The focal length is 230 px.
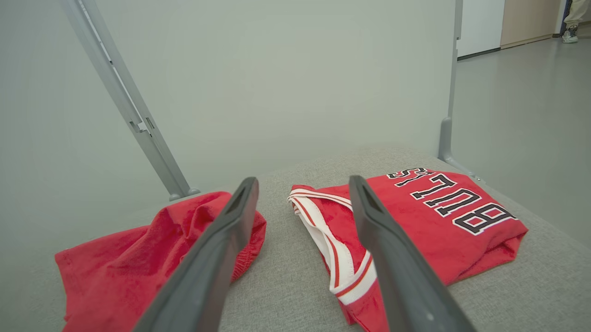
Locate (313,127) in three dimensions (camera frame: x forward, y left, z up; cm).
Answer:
(76.1, -6.0, 12.4)

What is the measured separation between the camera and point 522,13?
2.97m

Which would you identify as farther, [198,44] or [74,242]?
[198,44]

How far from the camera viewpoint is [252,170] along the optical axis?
0.79 metres

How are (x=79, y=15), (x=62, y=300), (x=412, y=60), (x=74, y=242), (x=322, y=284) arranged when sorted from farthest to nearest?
(x=412, y=60) > (x=79, y=15) > (x=74, y=242) > (x=62, y=300) > (x=322, y=284)

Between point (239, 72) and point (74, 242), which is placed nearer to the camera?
point (74, 242)

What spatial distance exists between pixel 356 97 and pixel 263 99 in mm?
300

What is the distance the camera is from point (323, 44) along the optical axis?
2.166 feet

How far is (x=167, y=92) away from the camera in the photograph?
0.65m

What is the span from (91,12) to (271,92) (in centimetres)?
48.9

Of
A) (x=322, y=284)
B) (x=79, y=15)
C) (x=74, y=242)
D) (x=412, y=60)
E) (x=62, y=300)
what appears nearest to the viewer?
(x=322, y=284)

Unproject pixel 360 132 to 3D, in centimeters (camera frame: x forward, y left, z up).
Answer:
(79.8, -22.7, 11.1)

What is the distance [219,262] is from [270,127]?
2.260ft

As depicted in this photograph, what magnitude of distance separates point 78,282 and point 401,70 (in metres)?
0.89

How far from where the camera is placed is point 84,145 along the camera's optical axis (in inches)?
26.22

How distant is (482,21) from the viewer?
3.03 m

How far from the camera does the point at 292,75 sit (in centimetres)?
68.3

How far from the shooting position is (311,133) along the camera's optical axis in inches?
30.27

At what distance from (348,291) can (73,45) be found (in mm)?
833

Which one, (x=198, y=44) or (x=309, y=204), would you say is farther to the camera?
(x=198, y=44)

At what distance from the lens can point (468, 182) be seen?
279 millimetres

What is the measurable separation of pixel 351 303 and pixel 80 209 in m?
0.96

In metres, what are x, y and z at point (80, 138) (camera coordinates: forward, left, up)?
(0.655, 0.642, 0.078)
